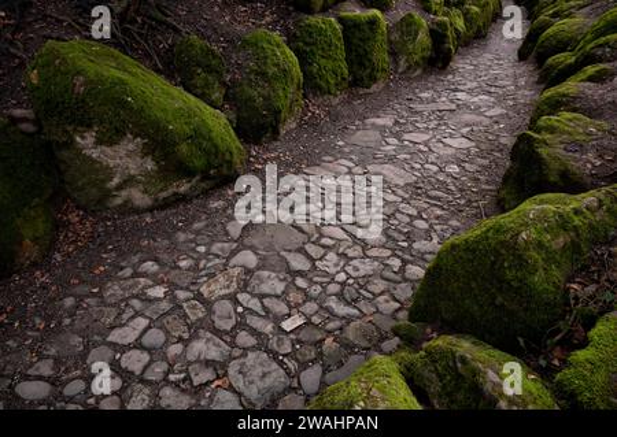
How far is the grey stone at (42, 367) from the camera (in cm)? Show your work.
Edges: (27, 371), (54, 371)
Actual size: about 20.0 cm
Size in the image = 54 - 27 = 27 px
Focal length: about 440 px
Depth = focal length * actual size / size in the image = 440 * 20.0 / 27 = 325.9 cm
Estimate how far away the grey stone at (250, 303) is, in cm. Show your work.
Edges: (236, 296), (263, 308)
Actual size: about 26.6 cm
Size in the image = sqrt((263 - 236)^2 + (308 - 296)^2) = 30 px
Depth = focal length * actual size / size in the image = 440 * 26.6 / 30 = 390.1 cm
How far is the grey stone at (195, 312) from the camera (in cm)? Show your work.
Edges: (189, 299), (199, 319)
Actual size: about 18.9 cm
Size in the image = sqrt((199 - 189)^2 + (319 - 299)^2) = 22 px
Depth = focal length * actual size / size in the image = 440 * 18.9 / 22 = 378.0 cm
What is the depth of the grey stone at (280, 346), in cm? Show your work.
Edges: (267, 344), (292, 344)
Actual size: about 19.9 cm
Size in the image = 292 - 267 = 25 px
Depth = focal length * actual size / size in the image = 440 * 19.9 / 25 = 350.2 cm
